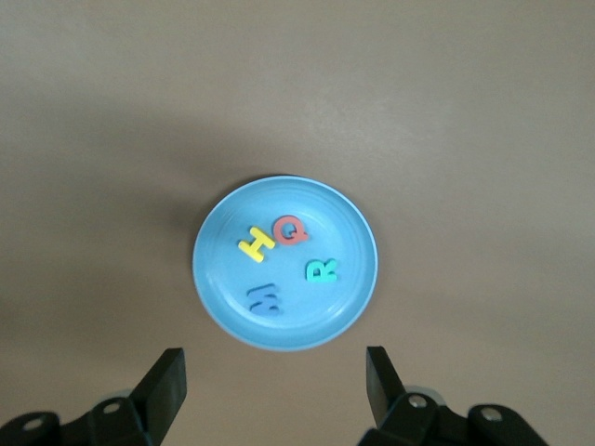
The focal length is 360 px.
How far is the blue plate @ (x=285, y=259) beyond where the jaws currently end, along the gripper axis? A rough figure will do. 0.24 metres
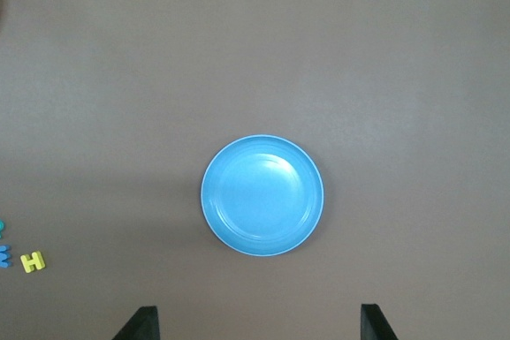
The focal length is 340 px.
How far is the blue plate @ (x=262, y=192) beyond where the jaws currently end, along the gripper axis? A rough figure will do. 0.41 metres
